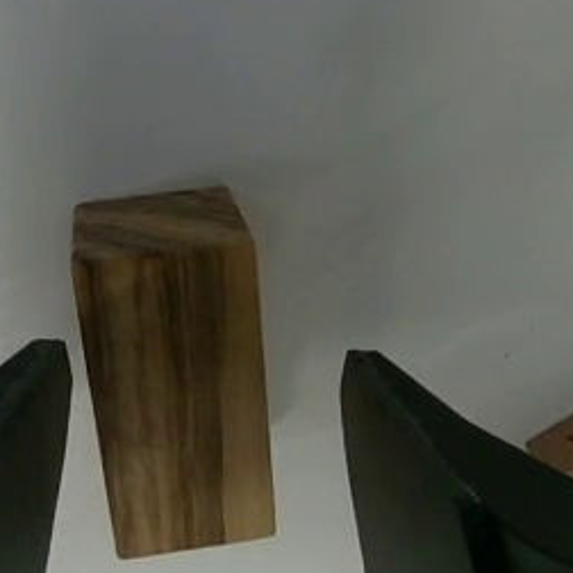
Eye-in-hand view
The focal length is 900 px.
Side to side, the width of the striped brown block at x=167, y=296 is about 3 centimeters.
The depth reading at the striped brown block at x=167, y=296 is 14 centimeters.
